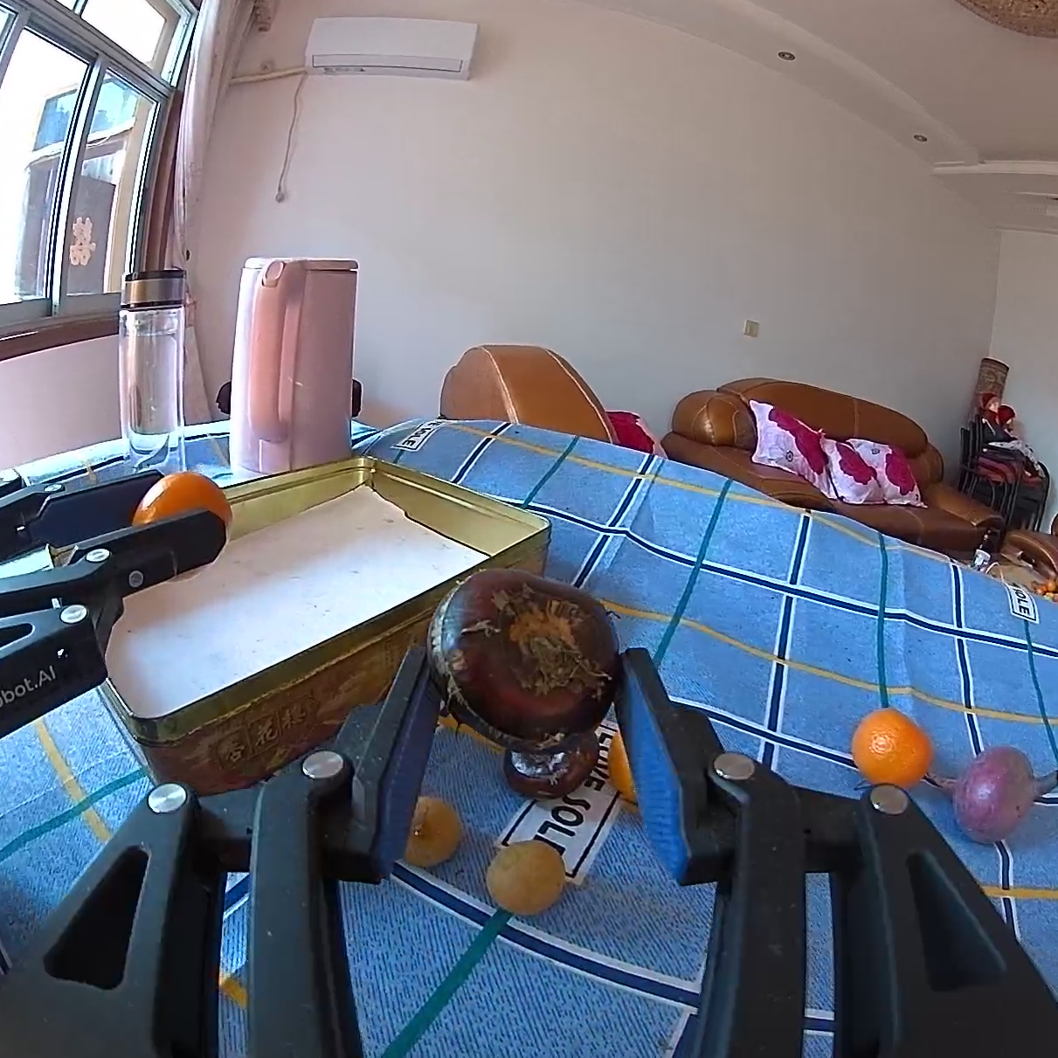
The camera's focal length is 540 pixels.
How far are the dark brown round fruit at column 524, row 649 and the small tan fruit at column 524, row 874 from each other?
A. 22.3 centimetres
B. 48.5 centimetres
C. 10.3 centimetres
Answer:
C. 10.3 centimetres
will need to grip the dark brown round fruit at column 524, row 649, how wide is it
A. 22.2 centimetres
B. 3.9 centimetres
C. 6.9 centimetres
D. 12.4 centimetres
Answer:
B. 3.9 centimetres
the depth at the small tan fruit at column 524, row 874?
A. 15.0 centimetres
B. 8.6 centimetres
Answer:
A. 15.0 centimetres
